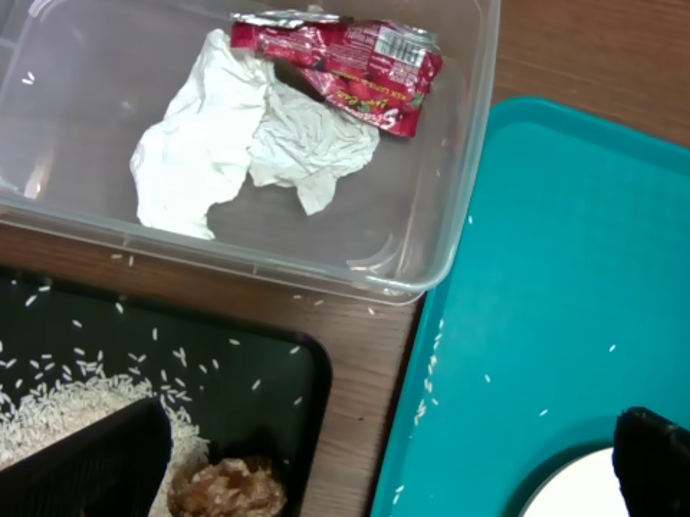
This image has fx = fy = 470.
<question>What's the left-right separation from the fingertips to the black tray at pixel (x=253, y=422)? Use centimeters. Digits only. Count right as positive.</question>
<answer>-9.0</answer>
<question>For alignment with the red wrapper at pixel (x=371, y=62), is a rightward move of the end effector required?</question>
<answer>no</answer>
<question>If the gripper moves 37 cm in the direction it points, is it still short of the teal tray at pixel (x=630, y=295), or not?</question>
<answer>no</answer>
<question>left or right to line up w/ the teal tray at pixel (x=630, y=295)?</question>
<answer>right</answer>
<question>From the hand camera, give the red wrapper at pixel (x=371, y=62)'s vertical offset from the gripper centerline. Use centimeters. Digits only. Count down as positive.</question>
<answer>-5.3</answer>
